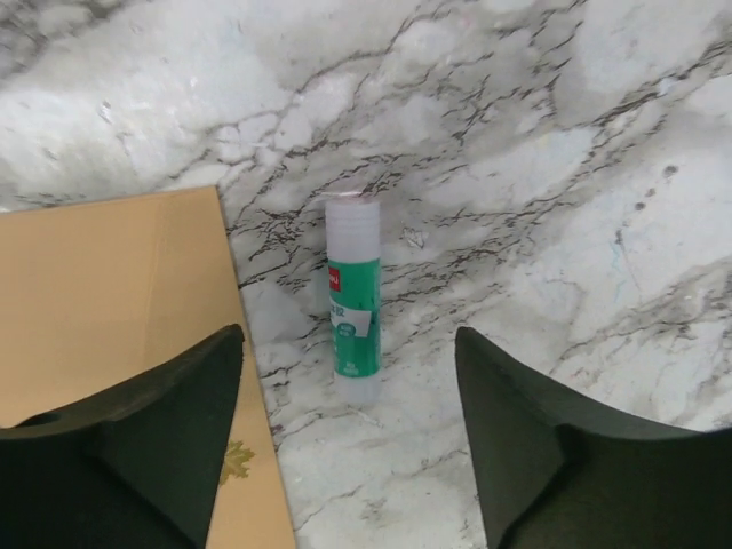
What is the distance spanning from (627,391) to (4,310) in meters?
0.286

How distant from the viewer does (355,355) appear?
174 mm

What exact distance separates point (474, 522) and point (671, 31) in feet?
0.828

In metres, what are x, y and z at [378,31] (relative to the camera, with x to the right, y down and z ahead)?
(0.003, -0.087, 0.156)

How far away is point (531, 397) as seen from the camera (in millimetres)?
87

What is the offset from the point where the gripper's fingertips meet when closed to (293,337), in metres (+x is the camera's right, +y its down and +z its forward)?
(-0.025, 0.005, 0.038)

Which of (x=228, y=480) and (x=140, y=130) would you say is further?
(x=228, y=480)

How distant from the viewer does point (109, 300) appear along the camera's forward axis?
164 millimetres

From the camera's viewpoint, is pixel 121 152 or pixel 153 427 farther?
pixel 121 152

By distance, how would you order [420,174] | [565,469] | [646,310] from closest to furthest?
[565,469] → [420,174] → [646,310]

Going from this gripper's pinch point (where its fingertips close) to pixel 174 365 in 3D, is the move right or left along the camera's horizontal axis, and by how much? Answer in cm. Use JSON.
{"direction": "left", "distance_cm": 4.0}

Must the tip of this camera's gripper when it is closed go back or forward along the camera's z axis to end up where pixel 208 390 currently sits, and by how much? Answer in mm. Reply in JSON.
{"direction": "back", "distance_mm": 34}

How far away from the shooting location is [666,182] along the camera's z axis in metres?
0.202

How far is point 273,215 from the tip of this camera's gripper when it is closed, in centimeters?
5.6

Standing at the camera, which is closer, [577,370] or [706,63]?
[706,63]

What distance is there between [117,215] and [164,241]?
1.7cm

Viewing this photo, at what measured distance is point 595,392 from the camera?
23.5cm

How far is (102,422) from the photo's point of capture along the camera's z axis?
0.236ft

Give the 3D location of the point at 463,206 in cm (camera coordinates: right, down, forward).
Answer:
(3.9, -3.0, 18.4)

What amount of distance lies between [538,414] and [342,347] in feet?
0.346

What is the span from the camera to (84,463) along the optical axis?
0.215 feet

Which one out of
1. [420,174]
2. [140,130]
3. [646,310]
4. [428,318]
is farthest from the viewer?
[646,310]

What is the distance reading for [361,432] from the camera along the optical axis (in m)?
0.210

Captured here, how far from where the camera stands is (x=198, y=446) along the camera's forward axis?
0.355ft

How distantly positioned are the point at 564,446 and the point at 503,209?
136 millimetres

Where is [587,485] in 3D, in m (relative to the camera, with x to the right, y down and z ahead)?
(0.030, 0.028, 0.061)

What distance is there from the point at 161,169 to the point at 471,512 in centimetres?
22.7
